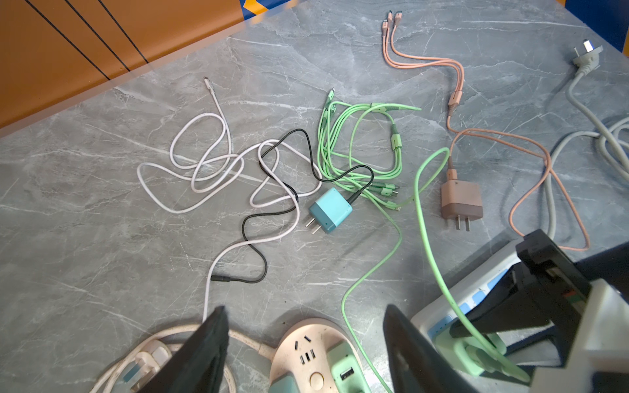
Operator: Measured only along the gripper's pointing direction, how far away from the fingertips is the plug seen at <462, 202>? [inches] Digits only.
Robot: 7.4
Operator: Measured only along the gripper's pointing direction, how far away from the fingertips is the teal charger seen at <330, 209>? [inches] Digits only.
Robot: 7.2
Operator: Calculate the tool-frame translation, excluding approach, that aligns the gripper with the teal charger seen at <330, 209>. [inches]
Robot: 1.3 to the right, then 2.3 down
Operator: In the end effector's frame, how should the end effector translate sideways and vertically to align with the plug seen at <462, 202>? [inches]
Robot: 8.1 to the right, then 2.1 down
